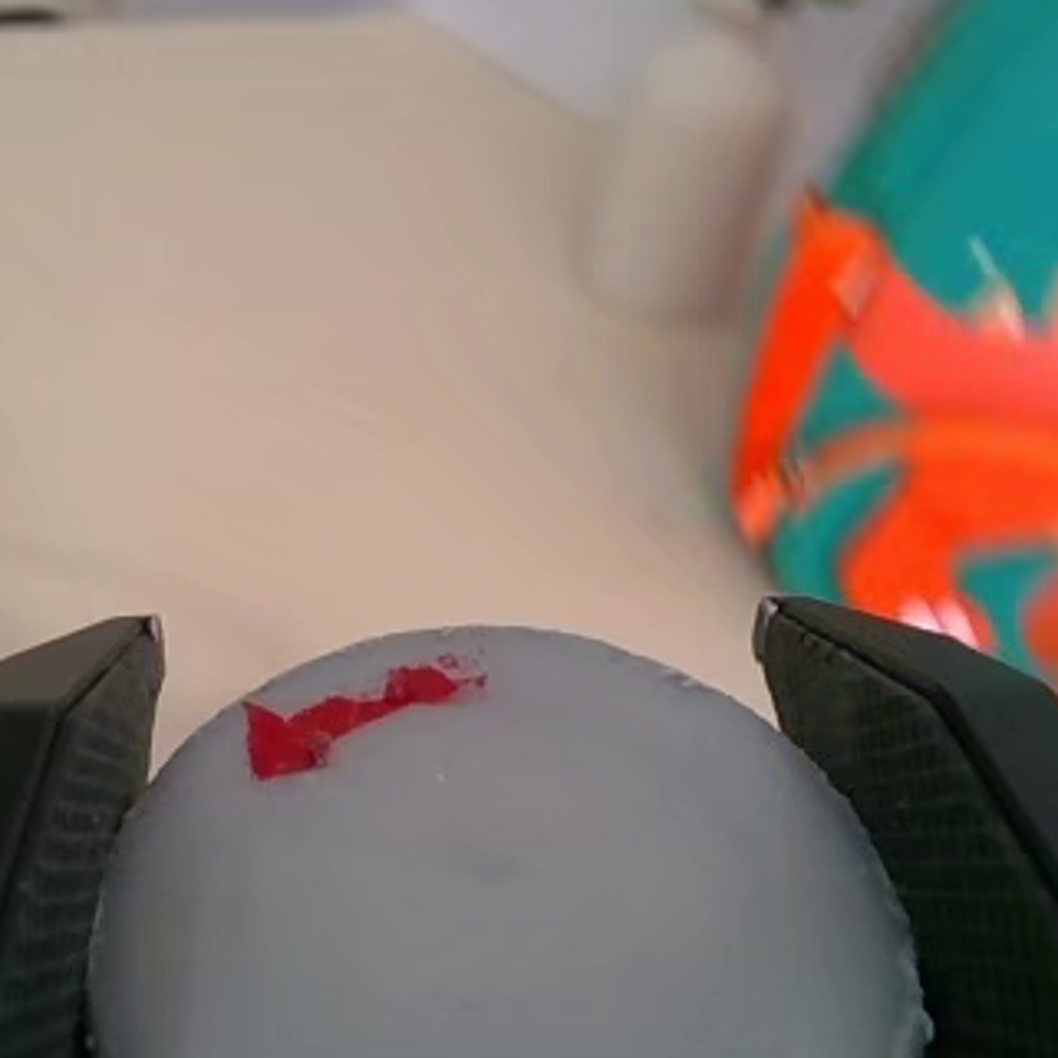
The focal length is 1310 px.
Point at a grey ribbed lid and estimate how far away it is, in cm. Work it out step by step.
Position in the image: (509, 1013)
Opposite edges: (93, 978), (914, 978)
Size in the image = 914 - 93 = 821 px
True size ≈ 4.7 cm
Depth = focal length · true size / size in the image = 1310 · 4.7 / 821 = 7.5 cm
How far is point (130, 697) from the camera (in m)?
0.092
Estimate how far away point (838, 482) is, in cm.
41.2
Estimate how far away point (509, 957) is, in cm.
7.1
